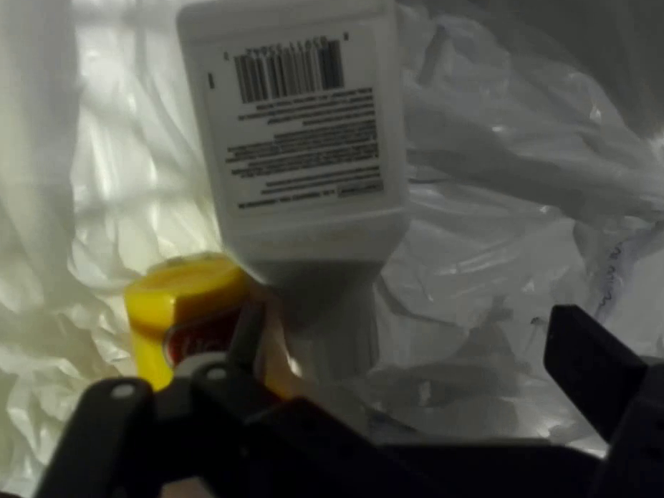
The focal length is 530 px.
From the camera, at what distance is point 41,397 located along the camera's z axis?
149 millimetres

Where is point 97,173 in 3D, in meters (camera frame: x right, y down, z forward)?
(-0.076, -0.025, 0.168)

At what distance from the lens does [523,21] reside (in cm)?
16.1

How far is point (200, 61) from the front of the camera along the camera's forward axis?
0.128 m

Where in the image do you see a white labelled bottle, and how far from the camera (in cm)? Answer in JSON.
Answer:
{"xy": [299, 133], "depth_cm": 13.6}

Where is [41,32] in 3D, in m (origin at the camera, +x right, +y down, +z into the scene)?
(-0.088, -0.066, 0.156)

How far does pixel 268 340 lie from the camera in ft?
0.504

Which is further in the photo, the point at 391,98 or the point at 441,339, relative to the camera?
the point at 441,339

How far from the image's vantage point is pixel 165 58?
6.31 inches

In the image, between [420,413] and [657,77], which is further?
[420,413]

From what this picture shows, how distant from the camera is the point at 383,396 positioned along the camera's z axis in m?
0.193

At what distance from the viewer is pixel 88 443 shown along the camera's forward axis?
0.090m

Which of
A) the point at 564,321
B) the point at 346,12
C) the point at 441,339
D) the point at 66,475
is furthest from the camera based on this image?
the point at 441,339

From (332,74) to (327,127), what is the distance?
0.013 metres

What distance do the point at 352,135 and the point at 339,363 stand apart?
0.241ft

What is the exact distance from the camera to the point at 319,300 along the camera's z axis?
0.159 meters

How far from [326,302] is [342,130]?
5.3 cm
